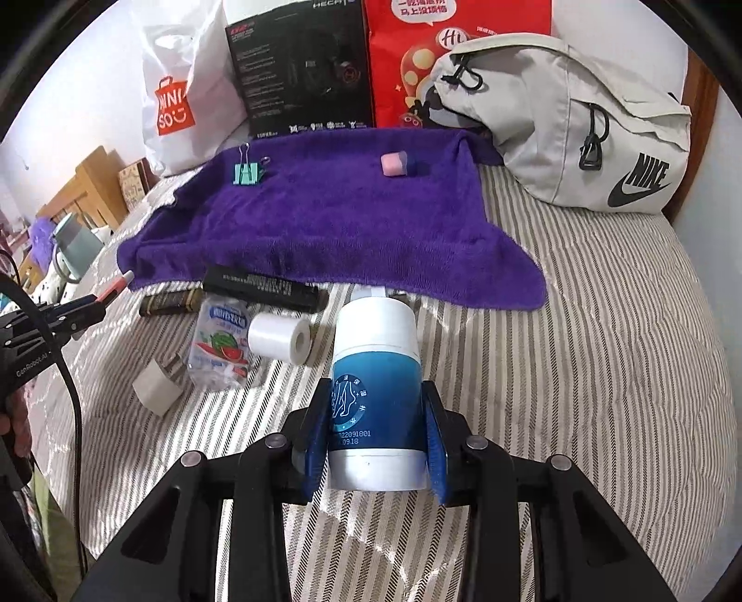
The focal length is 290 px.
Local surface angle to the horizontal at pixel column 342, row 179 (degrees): 1°
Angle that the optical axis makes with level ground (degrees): 54°
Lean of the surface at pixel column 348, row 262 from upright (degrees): 5°
